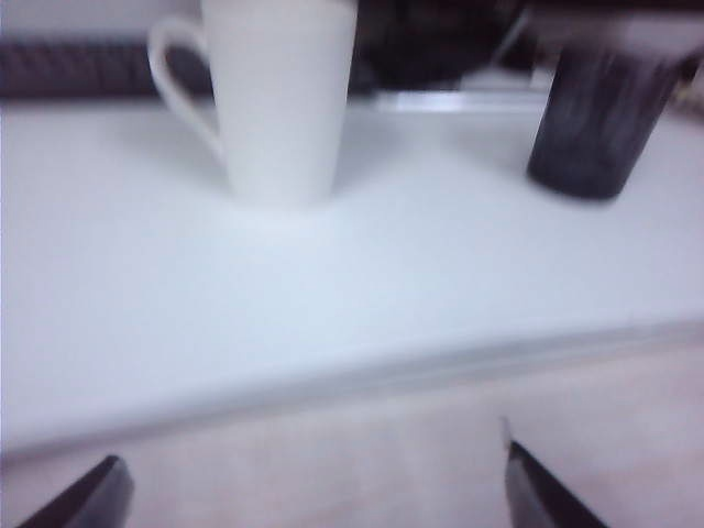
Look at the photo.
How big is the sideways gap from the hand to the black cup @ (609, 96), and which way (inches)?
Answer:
Right by 6.6 inches
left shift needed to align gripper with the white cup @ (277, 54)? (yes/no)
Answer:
Yes
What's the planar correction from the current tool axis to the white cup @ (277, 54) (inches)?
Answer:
Left by 1.4 inches; up by 2.0 inches
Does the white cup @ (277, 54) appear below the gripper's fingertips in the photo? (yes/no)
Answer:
No
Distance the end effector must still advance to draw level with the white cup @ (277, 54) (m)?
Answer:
0.209 meters
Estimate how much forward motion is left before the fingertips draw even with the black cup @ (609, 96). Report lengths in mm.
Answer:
275 millimeters
